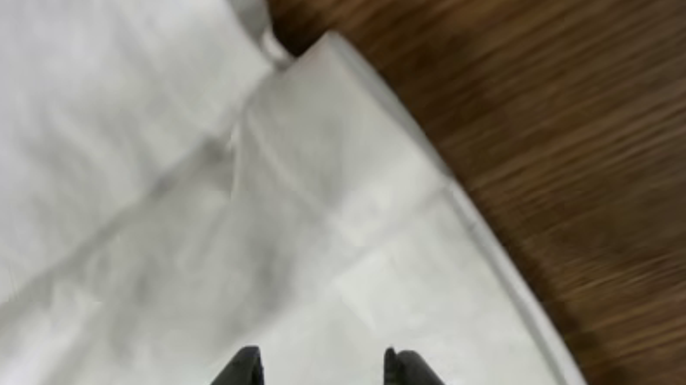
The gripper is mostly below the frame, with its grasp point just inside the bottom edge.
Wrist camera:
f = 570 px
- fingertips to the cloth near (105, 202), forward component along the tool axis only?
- roughly 6.4 cm
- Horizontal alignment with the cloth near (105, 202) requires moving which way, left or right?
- left
